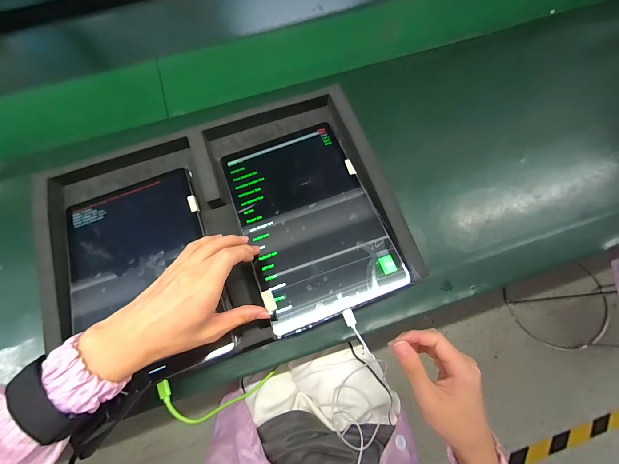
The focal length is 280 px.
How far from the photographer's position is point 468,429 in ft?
0.833

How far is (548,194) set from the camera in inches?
16.34

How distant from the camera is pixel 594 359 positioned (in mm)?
966

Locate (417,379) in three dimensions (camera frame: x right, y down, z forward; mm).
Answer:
(103, 140, 262)

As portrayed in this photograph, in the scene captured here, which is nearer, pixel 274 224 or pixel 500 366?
pixel 274 224

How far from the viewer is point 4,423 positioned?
19.4 cm

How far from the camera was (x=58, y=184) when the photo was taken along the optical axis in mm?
367

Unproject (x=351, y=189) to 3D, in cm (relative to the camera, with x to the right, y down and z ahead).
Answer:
(5.4, -5.5, 35.8)

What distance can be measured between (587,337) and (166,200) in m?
1.383

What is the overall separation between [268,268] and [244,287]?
36 millimetres

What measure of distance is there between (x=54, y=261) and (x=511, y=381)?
1296 mm

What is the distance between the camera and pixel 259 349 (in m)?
0.339

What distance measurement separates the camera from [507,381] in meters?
0.973

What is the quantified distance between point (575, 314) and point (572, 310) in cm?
2.1

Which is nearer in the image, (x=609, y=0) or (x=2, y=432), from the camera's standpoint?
(x=2, y=432)

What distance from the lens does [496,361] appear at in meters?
0.975

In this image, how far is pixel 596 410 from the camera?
99.8cm

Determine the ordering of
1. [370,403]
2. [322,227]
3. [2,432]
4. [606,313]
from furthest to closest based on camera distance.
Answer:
[606,313] > [370,403] > [322,227] > [2,432]

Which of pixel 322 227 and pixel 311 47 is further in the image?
pixel 311 47

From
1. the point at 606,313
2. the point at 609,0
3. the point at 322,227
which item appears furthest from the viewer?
the point at 606,313

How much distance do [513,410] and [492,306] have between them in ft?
1.159

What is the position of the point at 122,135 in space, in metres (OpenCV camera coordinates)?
(-0.280, -0.145, 0.415)

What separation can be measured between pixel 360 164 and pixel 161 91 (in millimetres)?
348
